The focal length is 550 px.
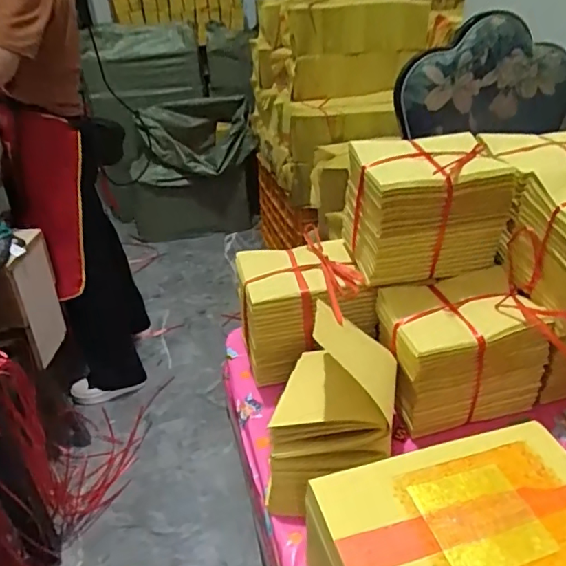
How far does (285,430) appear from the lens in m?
0.525

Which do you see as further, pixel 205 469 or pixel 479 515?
pixel 205 469

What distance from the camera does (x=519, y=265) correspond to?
0.626 meters

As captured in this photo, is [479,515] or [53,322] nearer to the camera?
[479,515]

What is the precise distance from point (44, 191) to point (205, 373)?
2.333 ft

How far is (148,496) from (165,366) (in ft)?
1.694

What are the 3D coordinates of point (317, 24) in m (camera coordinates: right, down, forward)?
(0.116, -0.862, 1.864)

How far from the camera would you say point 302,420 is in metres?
0.516

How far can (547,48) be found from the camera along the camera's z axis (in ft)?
4.040

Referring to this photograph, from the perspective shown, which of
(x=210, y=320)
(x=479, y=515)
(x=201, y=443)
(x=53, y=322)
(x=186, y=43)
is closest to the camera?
(x=479, y=515)

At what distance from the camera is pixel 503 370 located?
0.603 meters

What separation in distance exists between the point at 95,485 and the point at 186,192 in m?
1.413

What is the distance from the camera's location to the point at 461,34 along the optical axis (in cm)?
122.4

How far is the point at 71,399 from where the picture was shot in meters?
1.737

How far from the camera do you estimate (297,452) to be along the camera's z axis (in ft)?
1.734

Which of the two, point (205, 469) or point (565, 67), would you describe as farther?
point (205, 469)

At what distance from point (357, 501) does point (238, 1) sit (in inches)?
91.50

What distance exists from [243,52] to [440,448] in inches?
84.04

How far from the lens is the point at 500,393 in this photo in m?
0.623

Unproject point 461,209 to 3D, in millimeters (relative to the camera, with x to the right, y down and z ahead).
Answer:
(202, -83, 617)

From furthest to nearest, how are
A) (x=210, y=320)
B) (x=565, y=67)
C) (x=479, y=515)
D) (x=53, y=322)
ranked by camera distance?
1. (x=210, y=320)
2. (x=53, y=322)
3. (x=565, y=67)
4. (x=479, y=515)

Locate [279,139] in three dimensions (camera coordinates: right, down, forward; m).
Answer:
(-0.011, -0.506, 1.964)

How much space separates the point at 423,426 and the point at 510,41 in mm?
998
